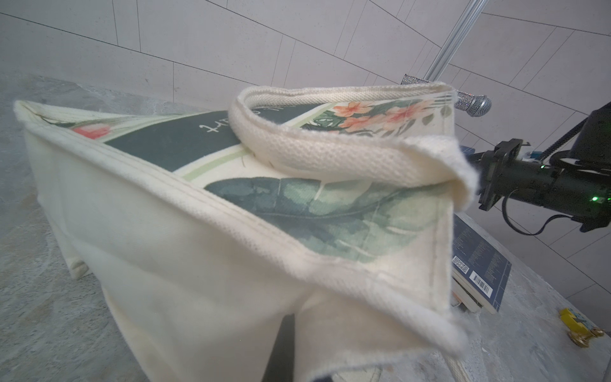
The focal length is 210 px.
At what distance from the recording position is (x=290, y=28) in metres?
0.523

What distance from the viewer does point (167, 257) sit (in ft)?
0.352

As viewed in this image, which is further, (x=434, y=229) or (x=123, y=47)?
(x=123, y=47)

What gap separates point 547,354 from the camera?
13.12 inches

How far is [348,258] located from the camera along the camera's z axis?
7.8 cm

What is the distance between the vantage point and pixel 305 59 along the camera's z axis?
579 millimetres

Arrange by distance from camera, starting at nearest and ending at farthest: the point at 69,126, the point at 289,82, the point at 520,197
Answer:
the point at 69,126
the point at 520,197
the point at 289,82

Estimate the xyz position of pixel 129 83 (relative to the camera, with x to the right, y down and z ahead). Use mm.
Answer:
(-370, -239, 468)

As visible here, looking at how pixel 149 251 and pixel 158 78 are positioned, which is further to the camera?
pixel 158 78

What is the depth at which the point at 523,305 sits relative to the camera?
1.318 ft

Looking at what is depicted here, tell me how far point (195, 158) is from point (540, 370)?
51.9cm

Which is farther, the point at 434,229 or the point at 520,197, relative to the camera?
the point at 520,197

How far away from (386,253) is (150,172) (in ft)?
0.364

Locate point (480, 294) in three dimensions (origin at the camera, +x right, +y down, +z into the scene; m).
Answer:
(0.276, 0.135, 0.320)

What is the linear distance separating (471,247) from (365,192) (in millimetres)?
452

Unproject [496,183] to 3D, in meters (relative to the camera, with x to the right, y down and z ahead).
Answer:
(0.334, -0.025, 0.355)

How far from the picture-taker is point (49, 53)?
1.309 feet

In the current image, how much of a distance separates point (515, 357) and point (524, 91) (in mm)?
674

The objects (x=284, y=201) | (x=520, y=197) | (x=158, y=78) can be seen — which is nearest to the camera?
(x=284, y=201)

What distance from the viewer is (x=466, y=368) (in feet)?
0.869

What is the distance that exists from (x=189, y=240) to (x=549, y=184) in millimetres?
469

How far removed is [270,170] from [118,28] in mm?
542

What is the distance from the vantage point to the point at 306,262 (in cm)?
7.8
